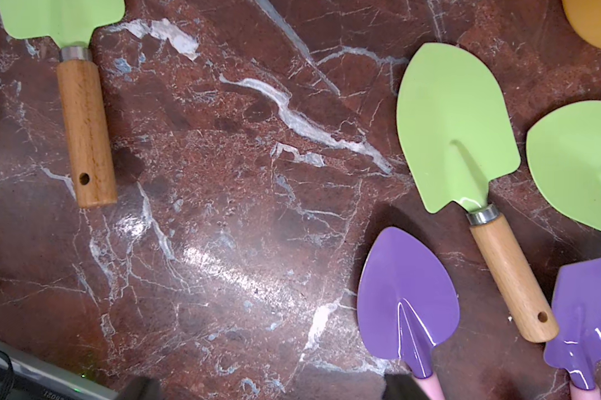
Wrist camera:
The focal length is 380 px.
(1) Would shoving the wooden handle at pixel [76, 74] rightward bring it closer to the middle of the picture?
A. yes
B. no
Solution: A
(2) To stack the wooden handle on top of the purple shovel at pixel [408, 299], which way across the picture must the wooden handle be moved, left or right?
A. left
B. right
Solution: B
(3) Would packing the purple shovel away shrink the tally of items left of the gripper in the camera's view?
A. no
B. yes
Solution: A
